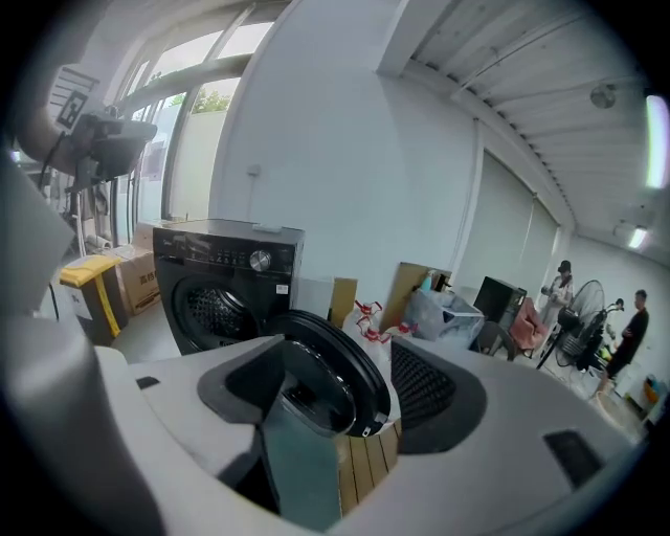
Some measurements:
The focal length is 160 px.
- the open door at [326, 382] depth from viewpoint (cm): 34
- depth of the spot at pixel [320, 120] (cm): 101
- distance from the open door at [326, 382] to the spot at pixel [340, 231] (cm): 110
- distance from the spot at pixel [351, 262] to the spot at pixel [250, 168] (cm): 116
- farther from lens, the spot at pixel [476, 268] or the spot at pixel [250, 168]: spot at pixel [476, 268]
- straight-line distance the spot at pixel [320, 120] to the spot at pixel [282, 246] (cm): 120
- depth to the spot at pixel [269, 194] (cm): 115
